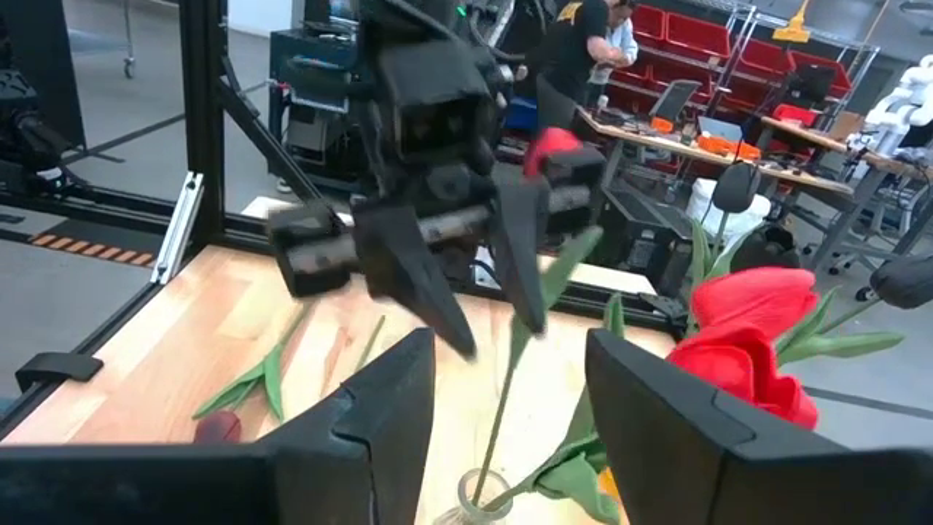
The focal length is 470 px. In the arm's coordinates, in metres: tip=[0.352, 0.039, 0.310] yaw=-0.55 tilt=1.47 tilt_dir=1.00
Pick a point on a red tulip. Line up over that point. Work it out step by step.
Red tulip: pixel (766, 298)
Where the gripper would land: below the image
Error right in the image ≈ 0.116 m
Error up in the image ≈ 0.076 m
Image right, in the arm's axes = (cos(yaw), sin(yaw)) = (cos(-0.55), sin(-0.55)) = (0.853, -0.523)
Image up, in the arm's axes = (-sin(yaw), cos(yaw)) = (0.523, 0.853)
Move = error right * image right + error up * image up = 0.116 * (0.853, -0.523) + 0.076 * (0.523, 0.853) = (0.139, 0.004) m
Target = tip + move = (0.352, 0.039) + (0.139, 0.004) = (0.491, 0.043) m
Length of the move = sqrt(0.139^2 + 0.004^2) = 0.139 m
Lined up before the move (within 0.02 m)? 0.139 >= 0.02, so no
